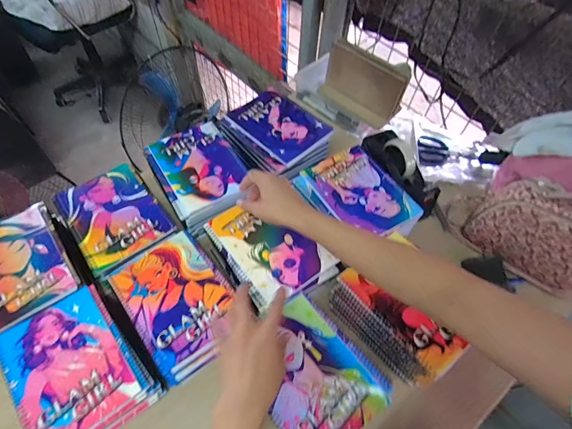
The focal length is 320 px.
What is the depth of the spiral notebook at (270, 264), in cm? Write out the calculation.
Endpoints: (236, 205), (295, 293)
True size ≈ 18.6 cm
Size in pixels = √((295 - 236)² + (293 - 205)²) = 106 px
Depth = focal length · true size / size in pixels = 320 · 18.6 / 106 = 56.2 cm
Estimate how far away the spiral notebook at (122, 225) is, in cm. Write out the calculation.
Endpoints: (79, 249), (161, 204)
True size ≈ 17.1 cm
Size in pixels = √((161 - 79)² + (249 - 204)²) = 94 px
Depth = focal length · true size / size in pixels = 320 · 17.1 / 94 = 58.2 cm
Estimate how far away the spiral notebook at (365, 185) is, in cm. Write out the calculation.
Endpoints: (328, 157), (406, 234)
True size ≈ 20.8 cm
Size in pixels = √((406 - 328)² + (234 - 157)²) = 110 px
Depth = focal length · true size / size in pixels = 320 · 20.8 / 110 = 60.5 cm
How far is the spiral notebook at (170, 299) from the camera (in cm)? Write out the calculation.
Endpoints: (145, 250), (211, 360)
True size ≈ 20.6 cm
Size in pixels = √((211 - 145)² + (360 - 250)²) = 128 px
Depth = focal length · true size / size in pixels = 320 · 20.6 / 128 = 51.5 cm
